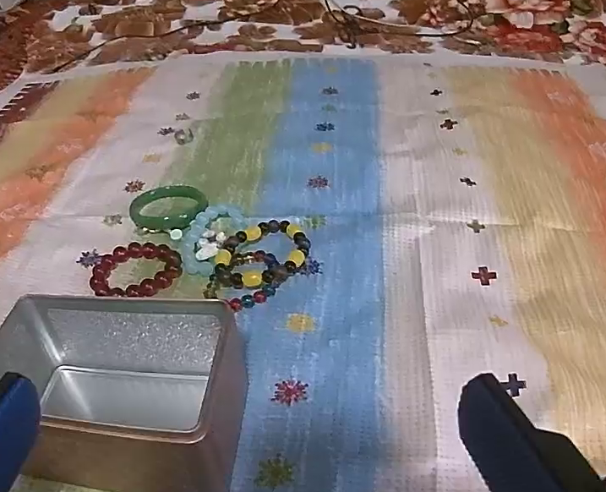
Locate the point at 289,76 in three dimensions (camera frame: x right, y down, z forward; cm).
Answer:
(-1.7, -24.4, 72.3)

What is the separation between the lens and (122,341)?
1.034 ft

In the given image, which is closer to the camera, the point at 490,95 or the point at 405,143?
the point at 405,143

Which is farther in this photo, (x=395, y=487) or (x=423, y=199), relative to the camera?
(x=423, y=199)

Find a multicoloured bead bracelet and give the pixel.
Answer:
(265, 259)

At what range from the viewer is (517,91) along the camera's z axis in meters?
0.651

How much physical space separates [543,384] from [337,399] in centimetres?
13.4

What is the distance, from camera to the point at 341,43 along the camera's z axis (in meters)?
0.819

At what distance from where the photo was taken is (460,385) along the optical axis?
0.997 feet

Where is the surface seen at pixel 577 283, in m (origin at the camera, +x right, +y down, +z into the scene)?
(0.222, 0.031, 0.376)

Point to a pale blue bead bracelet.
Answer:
[210,237]

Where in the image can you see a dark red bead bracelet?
[136,269]

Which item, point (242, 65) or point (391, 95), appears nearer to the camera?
point (391, 95)

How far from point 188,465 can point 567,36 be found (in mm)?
960

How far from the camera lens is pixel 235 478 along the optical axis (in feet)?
0.883

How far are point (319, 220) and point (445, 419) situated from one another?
0.222 m

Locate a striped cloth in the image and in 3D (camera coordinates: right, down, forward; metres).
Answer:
[548, 239], at (0.215, -0.005, 0.417)

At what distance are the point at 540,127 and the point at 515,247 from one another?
9.19 inches

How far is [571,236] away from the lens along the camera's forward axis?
1.372ft

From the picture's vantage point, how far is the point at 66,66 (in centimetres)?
87.1

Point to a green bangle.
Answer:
(170, 205)

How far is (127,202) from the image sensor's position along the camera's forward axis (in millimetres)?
497
